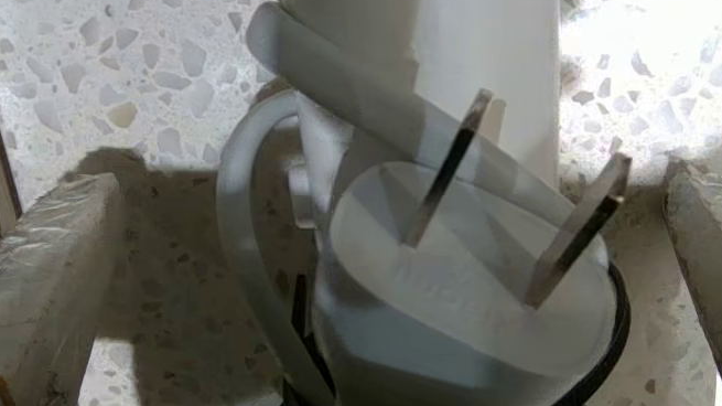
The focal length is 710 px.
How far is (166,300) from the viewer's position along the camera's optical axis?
0.144m

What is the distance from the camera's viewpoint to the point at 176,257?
5.57 inches

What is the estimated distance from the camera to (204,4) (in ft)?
0.423

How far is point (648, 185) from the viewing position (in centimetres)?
13.5

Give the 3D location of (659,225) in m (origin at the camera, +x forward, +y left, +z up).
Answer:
(0.137, -0.056, -0.004)

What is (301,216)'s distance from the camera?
0.132 m

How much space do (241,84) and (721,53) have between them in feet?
0.279

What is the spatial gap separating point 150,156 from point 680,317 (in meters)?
0.108

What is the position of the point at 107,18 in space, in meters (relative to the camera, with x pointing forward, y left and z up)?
(0.130, 0.046, 0.033)

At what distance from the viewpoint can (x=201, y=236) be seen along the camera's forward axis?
140mm

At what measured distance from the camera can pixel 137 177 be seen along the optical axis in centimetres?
13.7

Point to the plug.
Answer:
[464,305]

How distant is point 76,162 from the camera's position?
0.137 meters
